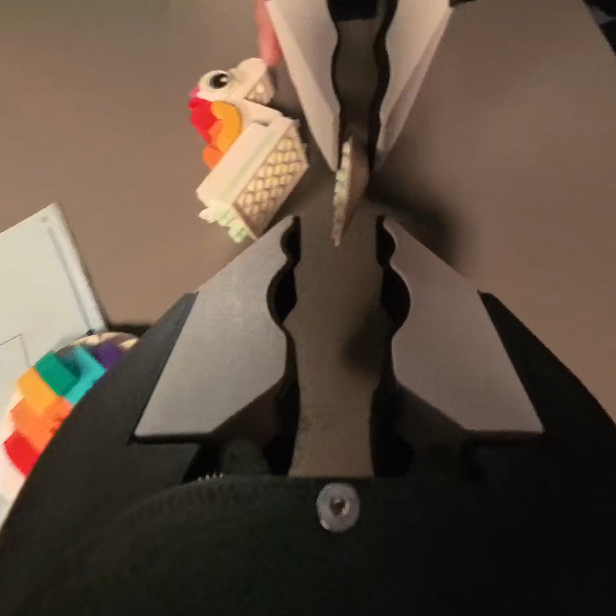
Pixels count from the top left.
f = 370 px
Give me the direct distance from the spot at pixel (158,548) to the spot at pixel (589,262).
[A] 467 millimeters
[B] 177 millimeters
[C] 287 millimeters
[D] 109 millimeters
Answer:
B
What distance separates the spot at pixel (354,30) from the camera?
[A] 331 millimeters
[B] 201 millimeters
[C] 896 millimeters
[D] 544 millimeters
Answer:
B
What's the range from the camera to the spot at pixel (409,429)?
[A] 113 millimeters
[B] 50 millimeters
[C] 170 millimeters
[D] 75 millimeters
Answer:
D
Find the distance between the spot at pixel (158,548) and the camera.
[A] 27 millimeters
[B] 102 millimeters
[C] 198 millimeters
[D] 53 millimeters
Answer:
D
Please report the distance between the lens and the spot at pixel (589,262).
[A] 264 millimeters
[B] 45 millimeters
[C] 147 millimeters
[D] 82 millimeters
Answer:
C
